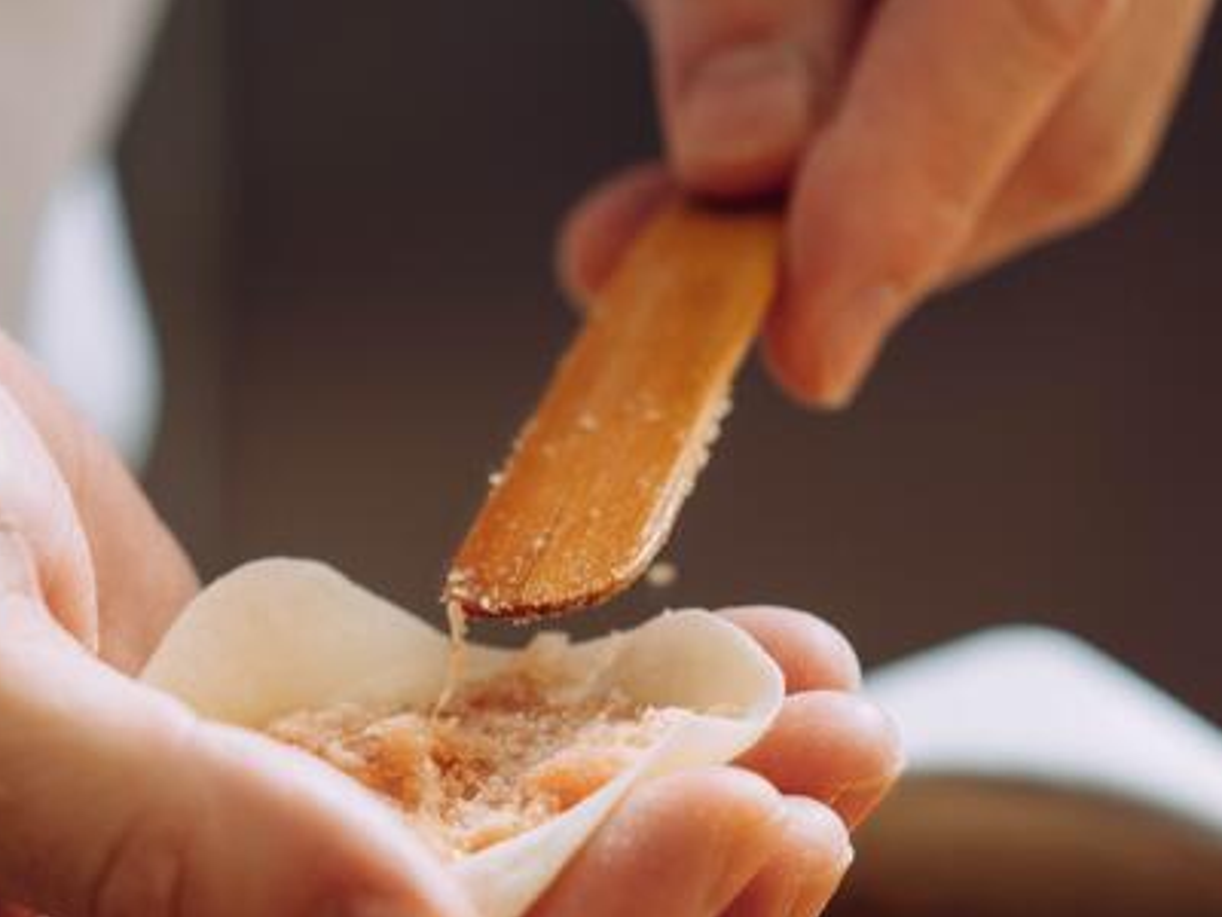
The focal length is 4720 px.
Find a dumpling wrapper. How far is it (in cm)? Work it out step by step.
Position in the image: (407, 670)
Edges: (169, 640), (756, 738)
Size in the image = sqrt((756 - 169)^2 + (738 - 640)^2) = 595 px
True size: about 6.3 cm
Depth = focal length * true size / size in the image = 4720 * 6.3 / 595 = 50.0 cm
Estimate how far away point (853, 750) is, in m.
0.47
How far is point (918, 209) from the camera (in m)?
0.57
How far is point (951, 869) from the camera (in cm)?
66.6
